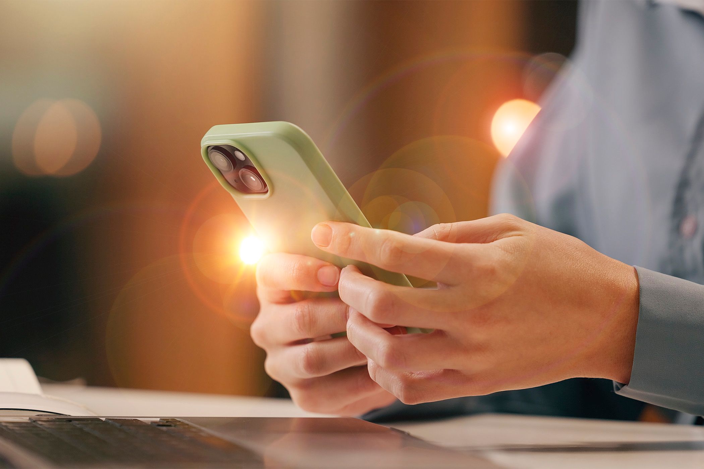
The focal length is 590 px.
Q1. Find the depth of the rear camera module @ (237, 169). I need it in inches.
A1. 11.9 in

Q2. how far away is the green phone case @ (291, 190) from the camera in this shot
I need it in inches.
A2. 11.5 in

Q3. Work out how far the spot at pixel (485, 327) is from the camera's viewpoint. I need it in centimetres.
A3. 27.2 cm

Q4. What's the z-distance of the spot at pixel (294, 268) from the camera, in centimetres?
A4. 34.0 cm

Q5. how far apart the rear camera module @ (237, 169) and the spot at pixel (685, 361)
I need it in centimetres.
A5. 26.0 cm

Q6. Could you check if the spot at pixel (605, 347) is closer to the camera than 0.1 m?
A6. No

